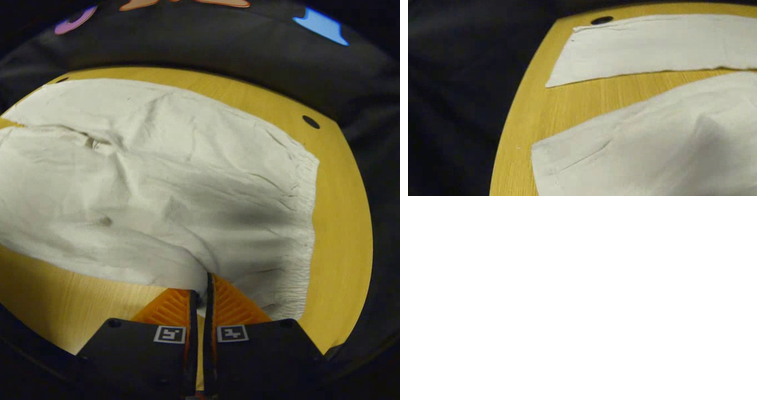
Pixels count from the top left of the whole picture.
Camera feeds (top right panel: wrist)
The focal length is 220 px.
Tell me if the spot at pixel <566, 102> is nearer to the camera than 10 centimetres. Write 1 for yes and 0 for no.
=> 0
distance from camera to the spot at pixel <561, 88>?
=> roughly 28.2 centimetres
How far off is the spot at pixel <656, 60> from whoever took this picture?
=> roughly 26.3 centimetres
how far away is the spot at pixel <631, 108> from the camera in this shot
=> roughly 20.7 centimetres
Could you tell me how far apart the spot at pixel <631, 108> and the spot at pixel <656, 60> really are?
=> roughly 9.9 centimetres
